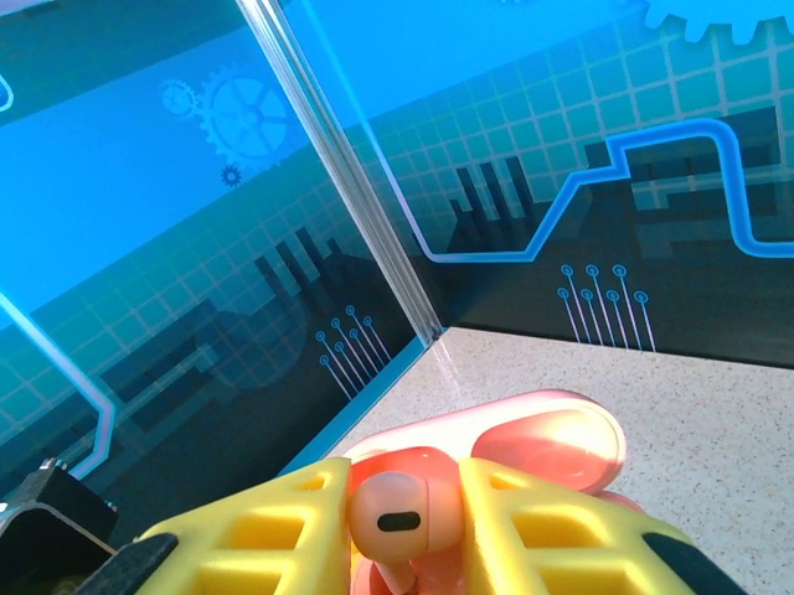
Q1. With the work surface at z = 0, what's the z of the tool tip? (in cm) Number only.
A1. 39.5

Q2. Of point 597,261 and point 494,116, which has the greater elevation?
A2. point 494,116

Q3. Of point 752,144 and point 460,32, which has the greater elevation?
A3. point 460,32

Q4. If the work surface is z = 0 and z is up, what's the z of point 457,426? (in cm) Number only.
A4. 39.6

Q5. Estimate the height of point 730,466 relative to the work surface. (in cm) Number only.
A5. 0.0

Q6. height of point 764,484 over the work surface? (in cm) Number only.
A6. 0.0

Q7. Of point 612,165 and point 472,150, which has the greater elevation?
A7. point 472,150

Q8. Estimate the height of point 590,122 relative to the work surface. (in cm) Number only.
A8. 31.2

